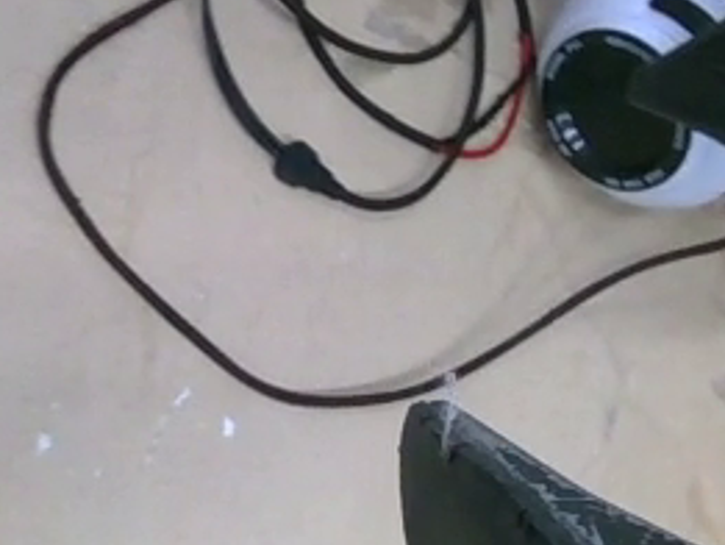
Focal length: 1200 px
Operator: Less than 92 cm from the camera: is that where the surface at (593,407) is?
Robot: Yep.
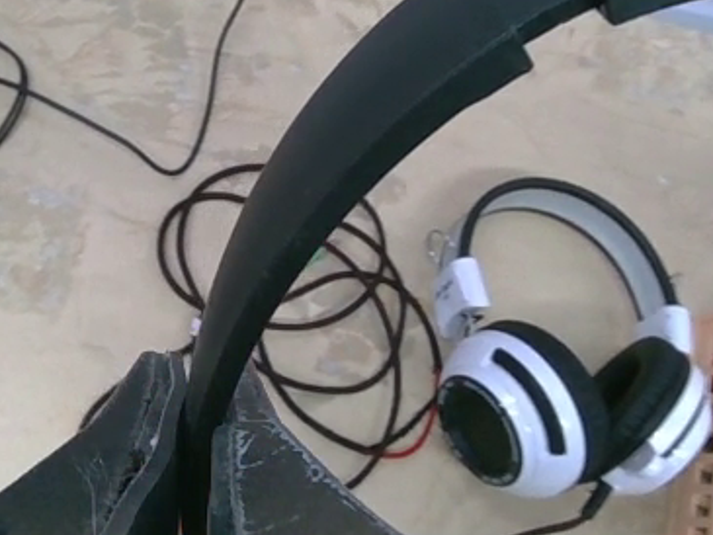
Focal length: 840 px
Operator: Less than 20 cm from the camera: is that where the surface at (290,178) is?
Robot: Yep.
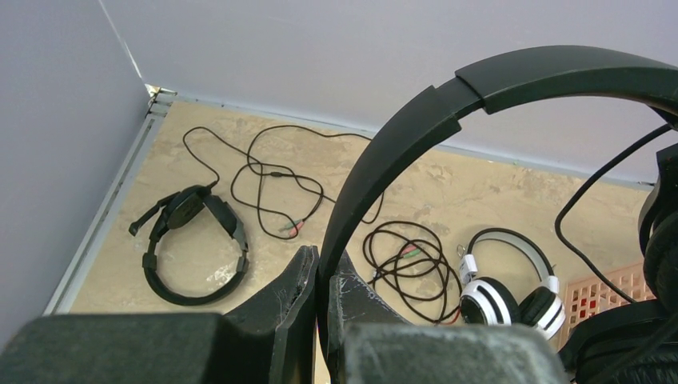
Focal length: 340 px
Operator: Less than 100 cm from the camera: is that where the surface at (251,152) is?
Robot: Yep.
